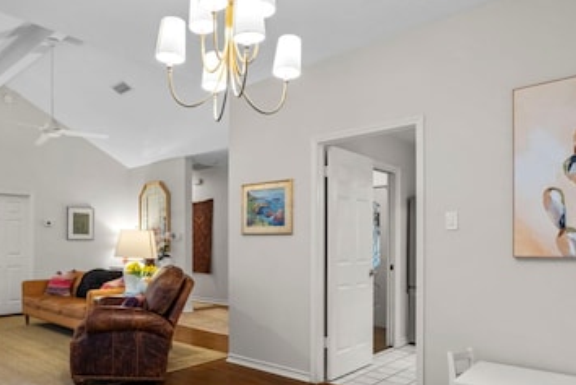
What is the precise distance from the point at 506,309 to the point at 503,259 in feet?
1.01

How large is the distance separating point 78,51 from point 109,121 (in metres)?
1.76

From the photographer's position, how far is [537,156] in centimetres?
290

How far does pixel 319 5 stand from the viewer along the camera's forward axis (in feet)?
10.2

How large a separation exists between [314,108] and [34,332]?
14.5 feet

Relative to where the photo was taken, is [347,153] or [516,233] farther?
[347,153]

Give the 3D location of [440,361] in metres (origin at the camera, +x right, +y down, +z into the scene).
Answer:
(1.00, 1.15, 3.13)

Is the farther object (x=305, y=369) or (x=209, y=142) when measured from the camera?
(x=209, y=142)

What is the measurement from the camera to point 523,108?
2.97 metres

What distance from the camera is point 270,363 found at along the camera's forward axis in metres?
3.95

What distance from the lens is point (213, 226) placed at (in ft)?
28.2

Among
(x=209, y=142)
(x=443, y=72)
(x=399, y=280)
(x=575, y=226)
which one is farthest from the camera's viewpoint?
(x=209, y=142)

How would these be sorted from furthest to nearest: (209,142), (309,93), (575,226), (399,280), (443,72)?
(209,142) > (399,280) > (309,93) > (443,72) > (575,226)

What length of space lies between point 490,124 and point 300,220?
1.53m

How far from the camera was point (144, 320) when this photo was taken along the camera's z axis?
3.43 m

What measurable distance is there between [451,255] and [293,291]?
1.31 metres

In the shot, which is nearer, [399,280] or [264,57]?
[264,57]

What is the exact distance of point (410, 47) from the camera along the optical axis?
3.42 meters

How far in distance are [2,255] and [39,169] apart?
1.53m

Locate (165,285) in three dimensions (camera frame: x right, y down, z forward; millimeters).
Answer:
(-1062, 799, 3690)

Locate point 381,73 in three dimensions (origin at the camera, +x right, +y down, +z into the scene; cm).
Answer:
(64, -84, 354)

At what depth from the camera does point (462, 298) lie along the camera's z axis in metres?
3.09

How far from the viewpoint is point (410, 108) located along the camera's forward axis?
11.1ft
